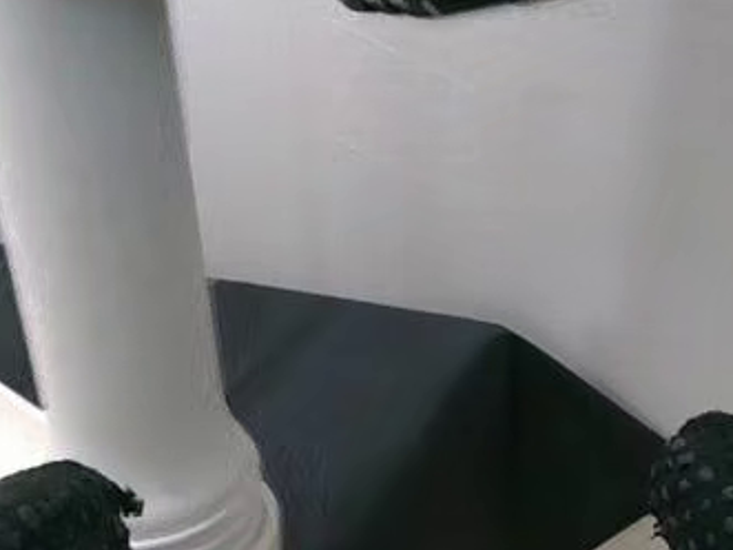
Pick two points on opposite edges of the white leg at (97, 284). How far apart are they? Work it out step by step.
True size ≈ 3.7 cm
Endpoints: (20, 299), (203, 265)
Size in the image = √((203 − 20)² + (299 − 265)²) = 186 px
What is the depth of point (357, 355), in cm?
36.7
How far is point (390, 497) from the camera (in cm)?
30.0
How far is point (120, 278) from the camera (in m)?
0.173
